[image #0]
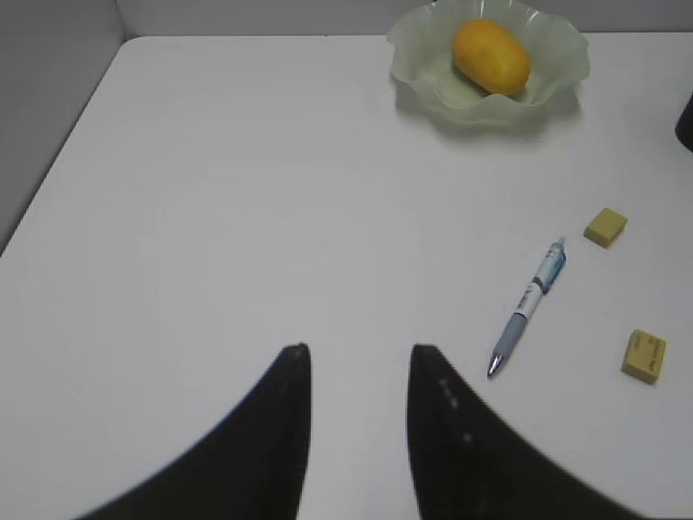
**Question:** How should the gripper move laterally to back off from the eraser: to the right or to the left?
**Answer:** Left.

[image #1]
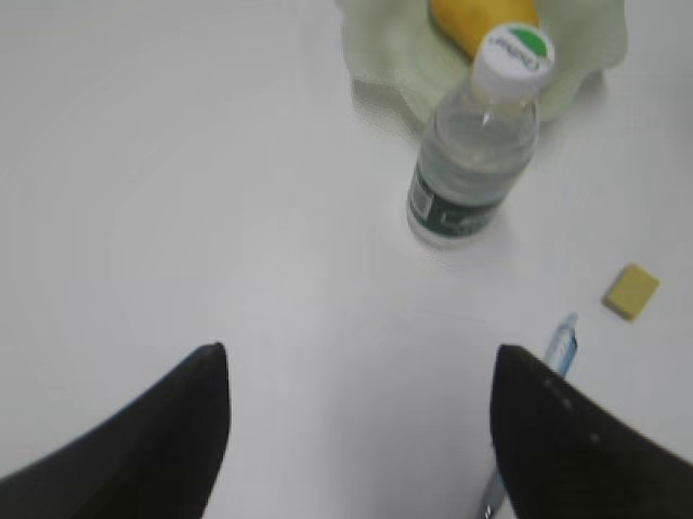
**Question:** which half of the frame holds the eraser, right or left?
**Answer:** Right.

